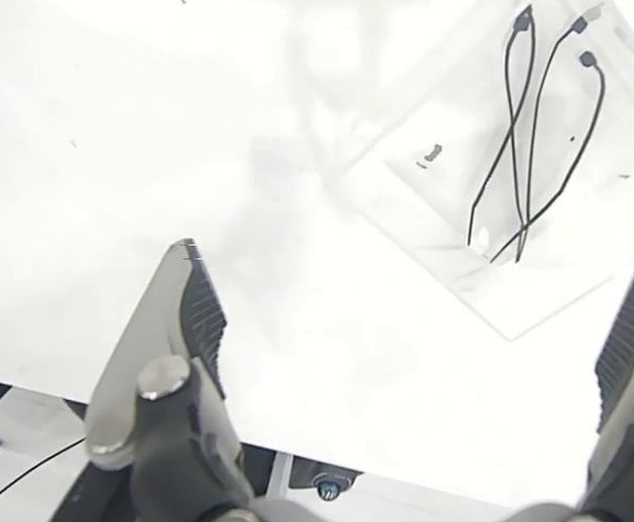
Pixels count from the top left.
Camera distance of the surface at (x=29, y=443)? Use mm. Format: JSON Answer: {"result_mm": 1592}
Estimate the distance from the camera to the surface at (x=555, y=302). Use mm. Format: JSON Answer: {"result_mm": 203}
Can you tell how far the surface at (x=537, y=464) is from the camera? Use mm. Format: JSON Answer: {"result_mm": 272}
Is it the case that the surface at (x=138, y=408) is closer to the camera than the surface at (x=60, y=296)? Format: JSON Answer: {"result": true}
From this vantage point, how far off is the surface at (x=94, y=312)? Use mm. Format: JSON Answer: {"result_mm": 258}
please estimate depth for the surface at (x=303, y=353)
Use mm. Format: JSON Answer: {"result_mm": 250}
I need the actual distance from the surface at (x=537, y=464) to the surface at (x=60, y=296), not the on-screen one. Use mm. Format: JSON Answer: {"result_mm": 268}
